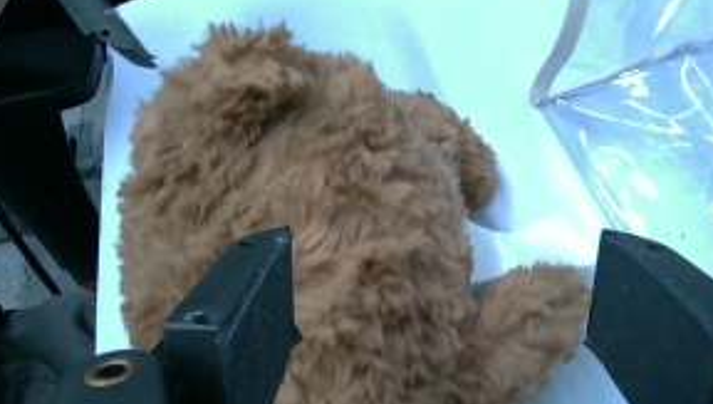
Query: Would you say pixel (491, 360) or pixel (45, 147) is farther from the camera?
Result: Pixel (45, 147).
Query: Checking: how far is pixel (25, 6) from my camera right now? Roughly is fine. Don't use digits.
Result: Forty-seven centimetres.
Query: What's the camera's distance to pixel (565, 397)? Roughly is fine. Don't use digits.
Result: Twenty-four centimetres.
